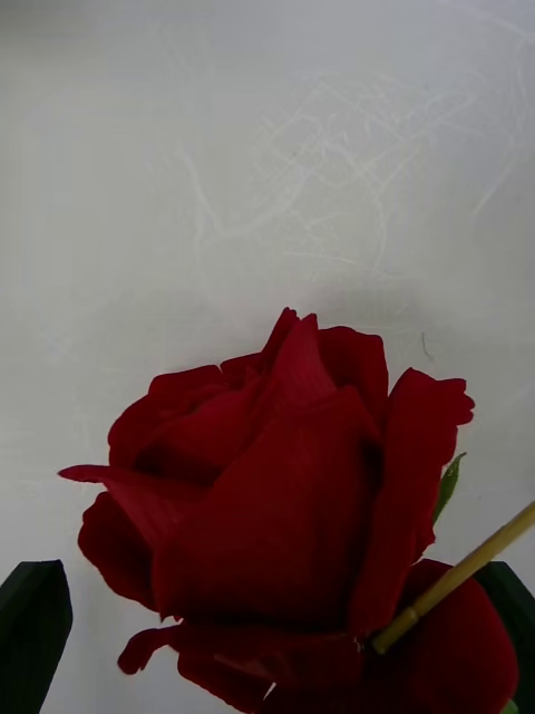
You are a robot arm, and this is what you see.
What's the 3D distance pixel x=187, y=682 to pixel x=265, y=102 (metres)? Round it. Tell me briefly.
~0.18 m
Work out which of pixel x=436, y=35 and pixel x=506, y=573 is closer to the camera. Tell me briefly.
Should be pixel x=506, y=573.
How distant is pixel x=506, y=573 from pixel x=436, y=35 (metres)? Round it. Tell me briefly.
About 0.14 m.
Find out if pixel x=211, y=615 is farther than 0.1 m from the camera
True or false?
False
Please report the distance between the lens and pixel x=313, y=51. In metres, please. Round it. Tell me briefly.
Depth: 0.13 m.
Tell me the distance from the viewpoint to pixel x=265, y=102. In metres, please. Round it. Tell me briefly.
Depth: 0.13 m.
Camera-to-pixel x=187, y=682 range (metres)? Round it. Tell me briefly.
Maybe 0.13 m.
